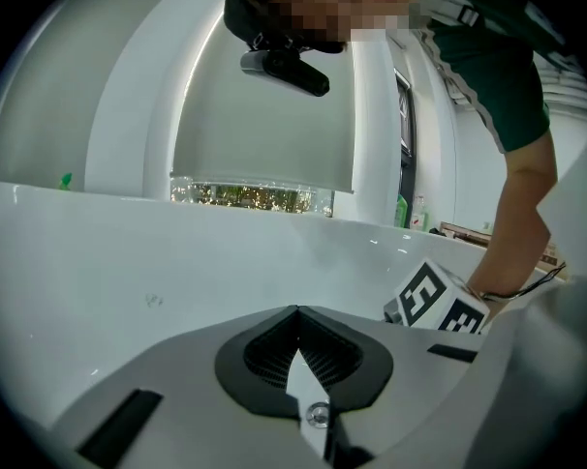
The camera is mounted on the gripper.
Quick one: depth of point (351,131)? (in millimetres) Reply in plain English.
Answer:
Roughly 589 mm.
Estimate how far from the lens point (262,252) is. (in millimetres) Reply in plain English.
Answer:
301 mm from the camera.
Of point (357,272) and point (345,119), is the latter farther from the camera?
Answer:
Yes.
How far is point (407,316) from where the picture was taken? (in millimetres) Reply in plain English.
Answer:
The depth is 119 mm.
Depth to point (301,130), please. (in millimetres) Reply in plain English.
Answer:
Roughly 508 mm.
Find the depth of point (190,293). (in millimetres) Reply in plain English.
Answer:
Depth: 254 mm.
